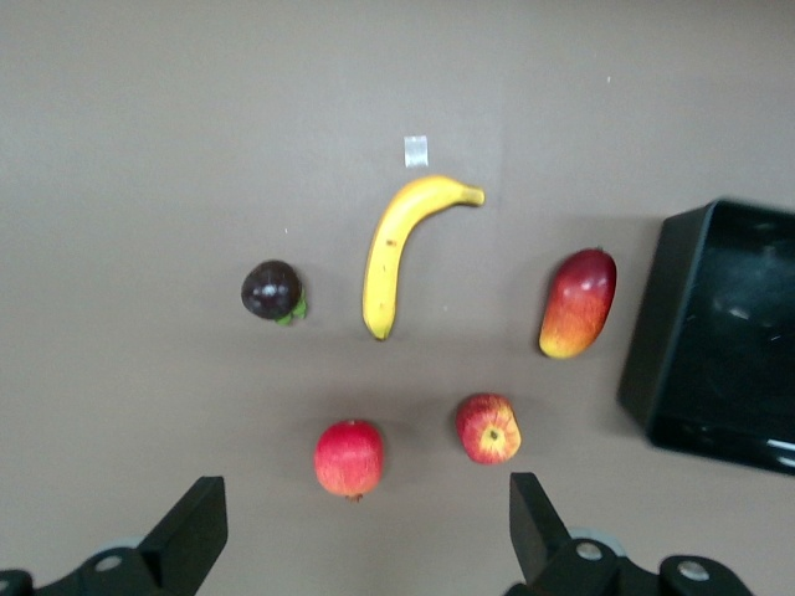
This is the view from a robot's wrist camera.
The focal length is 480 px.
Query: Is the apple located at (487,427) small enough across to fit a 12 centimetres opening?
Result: yes
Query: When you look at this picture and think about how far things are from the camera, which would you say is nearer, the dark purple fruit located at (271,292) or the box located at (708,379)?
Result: The nearer one is the dark purple fruit.
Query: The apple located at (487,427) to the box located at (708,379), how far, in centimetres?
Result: Roughly 27.4 centimetres.
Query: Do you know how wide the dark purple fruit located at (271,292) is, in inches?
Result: Maybe 2.3 inches.
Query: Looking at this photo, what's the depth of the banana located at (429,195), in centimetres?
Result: Maybe 48.4 centimetres.
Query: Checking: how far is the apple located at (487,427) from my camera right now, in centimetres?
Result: It's roughly 49.1 centimetres from the lens.
